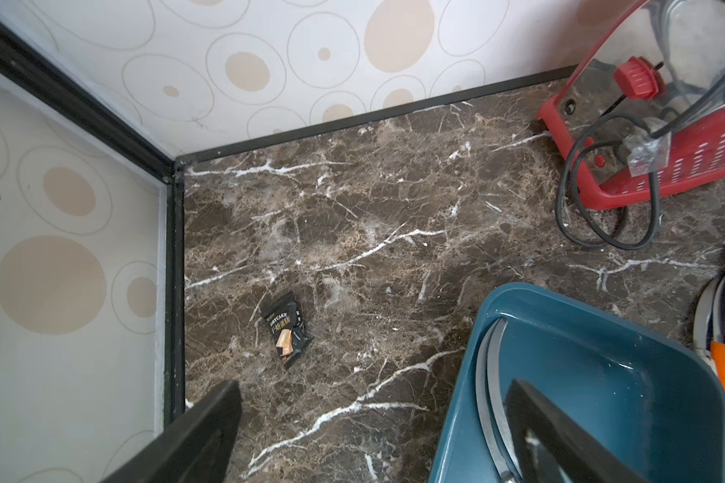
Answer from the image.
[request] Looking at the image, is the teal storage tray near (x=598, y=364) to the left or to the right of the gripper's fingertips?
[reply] Right.
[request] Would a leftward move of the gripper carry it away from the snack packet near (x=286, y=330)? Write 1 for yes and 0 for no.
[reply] 0
